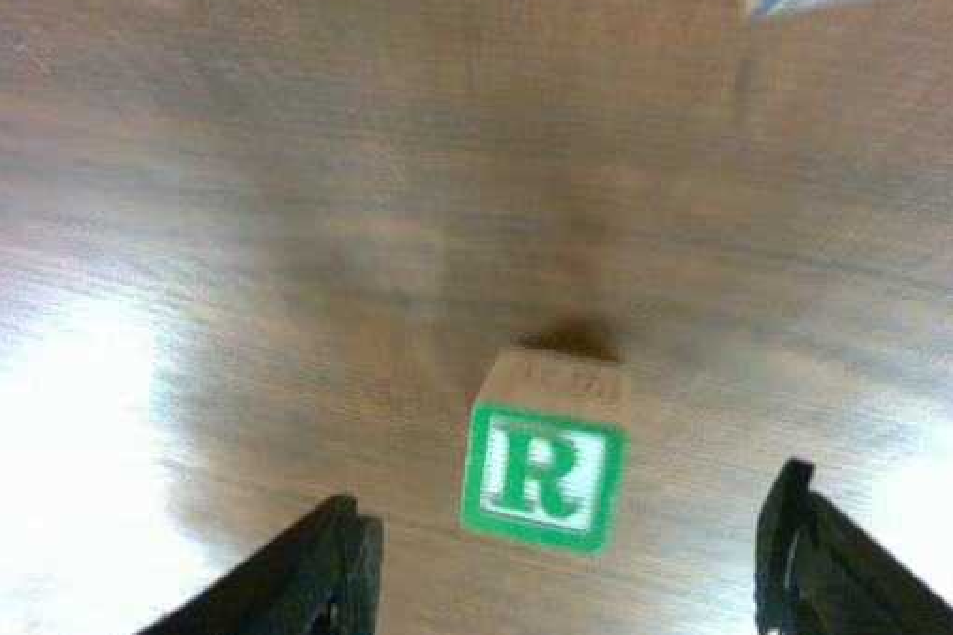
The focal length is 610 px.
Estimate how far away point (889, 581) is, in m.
0.064
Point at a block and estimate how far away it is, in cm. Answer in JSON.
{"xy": [550, 409], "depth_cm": 12.1}
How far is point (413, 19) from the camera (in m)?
0.127
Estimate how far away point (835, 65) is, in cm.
11.9
